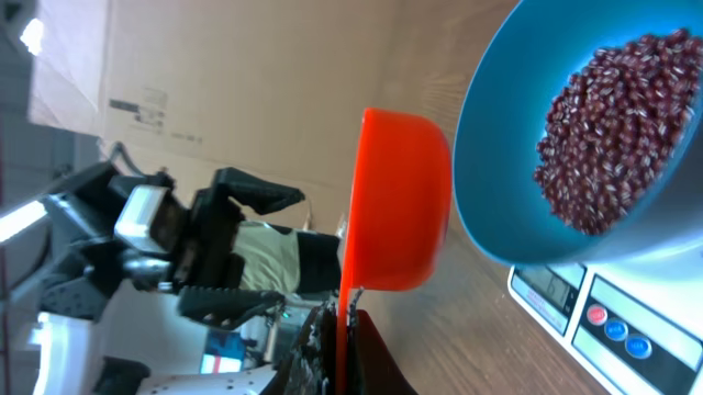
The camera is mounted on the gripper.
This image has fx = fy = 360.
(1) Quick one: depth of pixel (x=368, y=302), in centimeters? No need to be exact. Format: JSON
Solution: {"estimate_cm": 71}
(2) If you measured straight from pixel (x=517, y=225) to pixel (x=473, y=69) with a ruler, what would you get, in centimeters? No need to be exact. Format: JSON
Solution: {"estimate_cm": 30}
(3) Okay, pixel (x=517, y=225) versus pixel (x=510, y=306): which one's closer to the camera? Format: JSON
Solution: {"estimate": "pixel (x=517, y=225)"}
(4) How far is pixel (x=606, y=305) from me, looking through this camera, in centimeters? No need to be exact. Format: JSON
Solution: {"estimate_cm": 22}
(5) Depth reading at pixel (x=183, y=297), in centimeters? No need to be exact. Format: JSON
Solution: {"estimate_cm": 28}
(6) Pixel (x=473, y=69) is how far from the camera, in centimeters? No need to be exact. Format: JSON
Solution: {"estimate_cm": 47}
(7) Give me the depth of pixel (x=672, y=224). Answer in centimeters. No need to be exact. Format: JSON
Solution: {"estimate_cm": 15}
